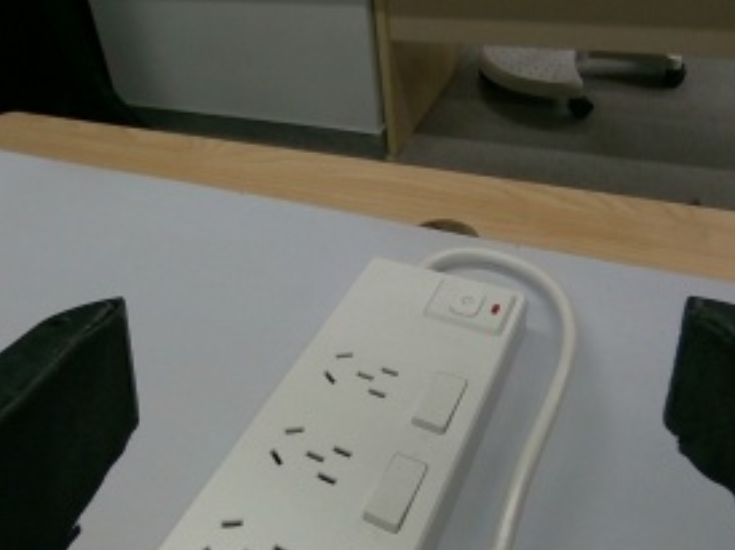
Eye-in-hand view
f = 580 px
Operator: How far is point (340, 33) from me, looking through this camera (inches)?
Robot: 56.6 in
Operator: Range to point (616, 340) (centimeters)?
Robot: 29.2 cm
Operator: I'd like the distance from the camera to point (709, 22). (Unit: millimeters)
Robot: 1171 mm
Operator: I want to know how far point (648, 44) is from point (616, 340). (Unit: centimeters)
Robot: 117.2 cm
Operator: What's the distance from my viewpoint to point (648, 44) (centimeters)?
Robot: 123.5 cm
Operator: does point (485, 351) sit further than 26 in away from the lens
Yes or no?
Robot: No
